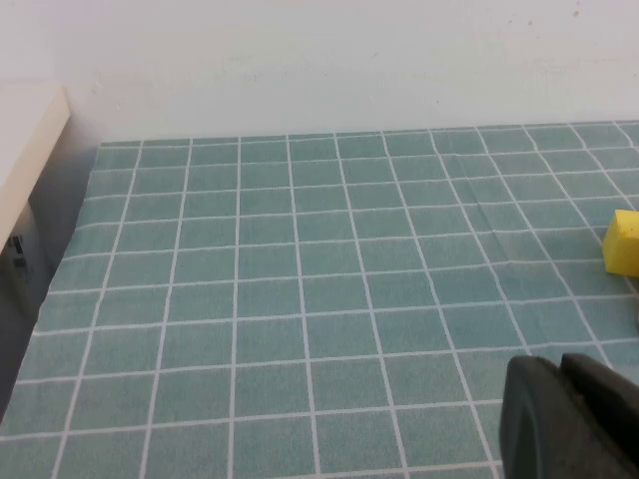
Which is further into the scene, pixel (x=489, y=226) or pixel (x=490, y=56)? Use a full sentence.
Comparing how far pixel (x=489, y=226) and pixel (x=490, y=56) are from the camera, the farther is pixel (x=490, y=56).

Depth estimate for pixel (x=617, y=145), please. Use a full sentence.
In this image, the depth of pixel (x=617, y=145) is roughly 23.9 inches.

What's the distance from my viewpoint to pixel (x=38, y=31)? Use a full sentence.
In camera coordinates, pixel (x=38, y=31) has a depth of 21.2 inches.

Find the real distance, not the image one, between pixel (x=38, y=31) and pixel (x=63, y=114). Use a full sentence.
As the crow flies, pixel (x=38, y=31) to pixel (x=63, y=114) is 2.9 inches.

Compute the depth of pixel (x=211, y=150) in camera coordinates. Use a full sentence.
The z-distance from the camera to pixel (x=211, y=150) is 23.4 inches.

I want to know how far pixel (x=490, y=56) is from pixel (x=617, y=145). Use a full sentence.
The actual distance between pixel (x=490, y=56) and pixel (x=617, y=145) is close to 6.1 inches.

